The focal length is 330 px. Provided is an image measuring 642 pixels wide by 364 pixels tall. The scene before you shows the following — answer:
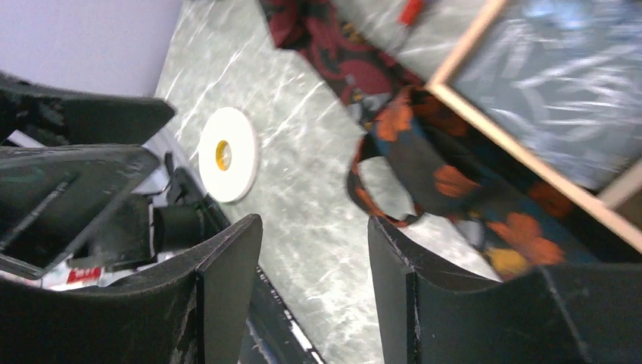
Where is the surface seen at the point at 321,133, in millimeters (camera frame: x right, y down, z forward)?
(-6, -47, 331)

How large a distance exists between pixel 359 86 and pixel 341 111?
4.1 cm

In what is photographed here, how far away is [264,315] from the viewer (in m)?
0.385

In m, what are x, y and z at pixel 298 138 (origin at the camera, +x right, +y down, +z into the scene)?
(-0.030, -0.045, 0.351)

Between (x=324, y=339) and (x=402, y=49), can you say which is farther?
(x=324, y=339)

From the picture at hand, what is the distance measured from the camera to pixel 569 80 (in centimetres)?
15.0

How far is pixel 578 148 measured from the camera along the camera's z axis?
15.5 centimetres

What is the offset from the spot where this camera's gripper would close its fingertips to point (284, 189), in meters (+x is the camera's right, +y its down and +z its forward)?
(-0.042, -0.009, 0.217)

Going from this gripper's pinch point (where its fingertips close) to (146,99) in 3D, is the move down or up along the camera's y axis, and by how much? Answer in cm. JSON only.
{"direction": "up", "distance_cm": 6.7}

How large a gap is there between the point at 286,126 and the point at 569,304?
34.7 cm

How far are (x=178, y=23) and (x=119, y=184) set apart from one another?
46.4 cm

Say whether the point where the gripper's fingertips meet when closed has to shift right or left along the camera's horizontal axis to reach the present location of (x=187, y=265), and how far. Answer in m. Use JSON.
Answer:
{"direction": "left", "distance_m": 0.031}

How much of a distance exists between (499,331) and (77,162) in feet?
0.579

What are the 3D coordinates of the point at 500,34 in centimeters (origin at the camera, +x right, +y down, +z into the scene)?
(9.3, -7.8, 17.5)

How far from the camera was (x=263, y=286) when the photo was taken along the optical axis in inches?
15.23

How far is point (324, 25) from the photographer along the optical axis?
0.297 m

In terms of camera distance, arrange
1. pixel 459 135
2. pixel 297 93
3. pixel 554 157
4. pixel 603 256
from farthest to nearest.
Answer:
pixel 297 93
pixel 459 135
pixel 603 256
pixel 554 157

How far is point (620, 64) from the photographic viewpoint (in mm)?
137

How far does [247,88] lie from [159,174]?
243 mm

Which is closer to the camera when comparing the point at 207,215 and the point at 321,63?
the point at 321,63

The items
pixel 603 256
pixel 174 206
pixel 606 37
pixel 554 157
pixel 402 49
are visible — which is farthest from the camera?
pixel 174 206

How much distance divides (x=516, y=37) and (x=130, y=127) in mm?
226

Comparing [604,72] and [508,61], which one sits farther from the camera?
[508,61]

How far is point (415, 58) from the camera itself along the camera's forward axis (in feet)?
0.875

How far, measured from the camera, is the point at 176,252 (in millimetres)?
426

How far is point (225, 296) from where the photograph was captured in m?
0.098

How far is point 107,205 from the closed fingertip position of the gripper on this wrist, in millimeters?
107
